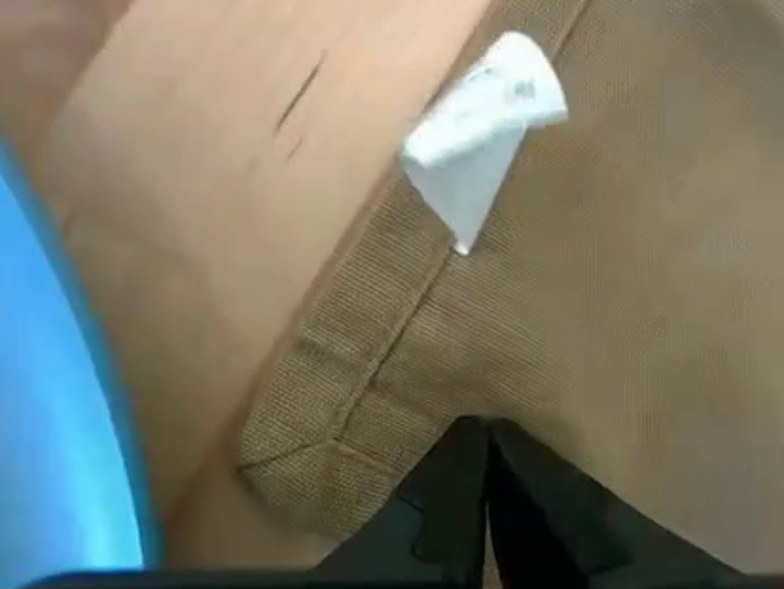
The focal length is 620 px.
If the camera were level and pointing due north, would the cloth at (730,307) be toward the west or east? east
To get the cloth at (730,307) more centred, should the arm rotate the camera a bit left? no
